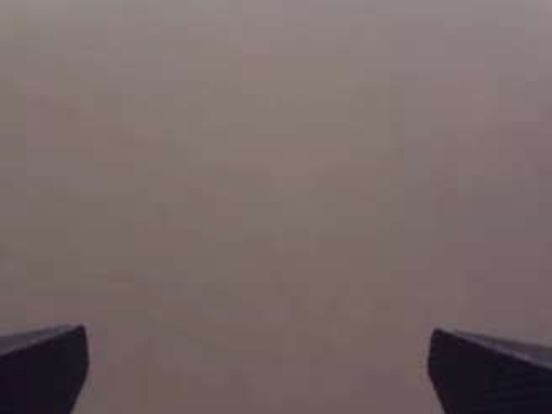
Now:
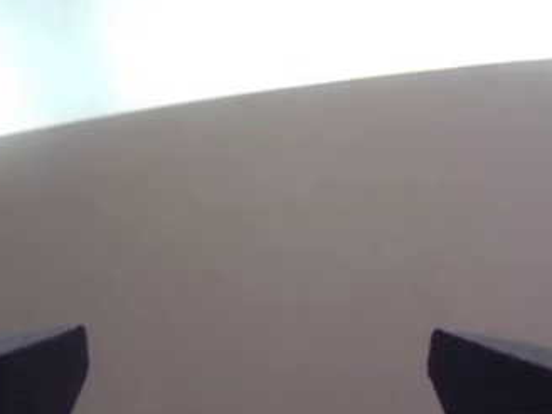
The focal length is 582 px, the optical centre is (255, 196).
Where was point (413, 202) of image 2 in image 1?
[256, 91]
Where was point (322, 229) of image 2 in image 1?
[156, 122]
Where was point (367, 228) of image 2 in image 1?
[206, 120]
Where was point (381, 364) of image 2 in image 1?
[224, 276]
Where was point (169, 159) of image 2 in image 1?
out of view
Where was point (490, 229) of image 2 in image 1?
[341, 123]
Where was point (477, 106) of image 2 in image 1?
out of view
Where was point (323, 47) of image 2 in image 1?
out of view
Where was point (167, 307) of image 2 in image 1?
out of view
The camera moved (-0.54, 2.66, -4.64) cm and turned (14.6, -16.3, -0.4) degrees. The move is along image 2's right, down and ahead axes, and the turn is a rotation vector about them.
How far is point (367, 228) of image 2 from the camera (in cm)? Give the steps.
In image 1: (206, 120)
Lens distortion: small
Corrected for the turn = (206, 120) rotated by (-14.6, 16.3, 0.4) degrees = (374, 270)
Shift in y = 270 - 228 = 42 px
Pixels from centre = 270 - 196 = 74 px
Depth = (focal length * move down - pixels from centre * move ahead) / shift = (582 * 2.66 - 74 * (-4.64)) / 42 = (1548.12 - (-343.36)) / 42 = 1891.48 / 42 = 45.0 cm
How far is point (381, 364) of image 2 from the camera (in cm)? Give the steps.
In image 1: (224, 276)
Lens distortion: too large to triangulate
Depth ~ 38.3 cm
